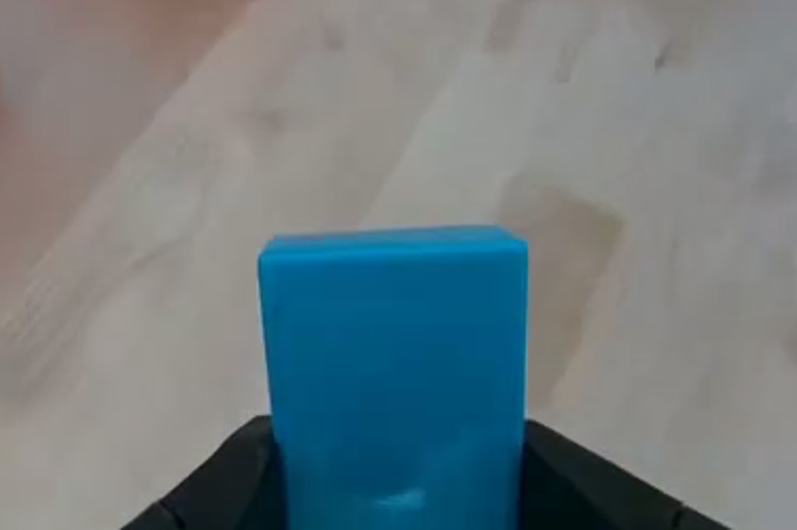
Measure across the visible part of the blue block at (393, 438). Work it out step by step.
True span: about 3.2 cm
Edge pixels: (280, 445), (521, 431)
Span in pixels = sqrt((521 - 280)^2 + (445 - 431)^2) = 241 px
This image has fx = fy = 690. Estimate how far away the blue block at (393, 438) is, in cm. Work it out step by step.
Distance = focal length * true span / span in pixels = 690 * 3.2 / 241 = 9.2 cm
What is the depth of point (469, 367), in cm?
8.8
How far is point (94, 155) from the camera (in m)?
0.260
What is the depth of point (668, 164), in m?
0.284
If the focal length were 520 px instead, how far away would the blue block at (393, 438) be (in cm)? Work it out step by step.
Distance = focal length * true span / span in pixels = 520 * 3.2 / 241 = 6.9 cm
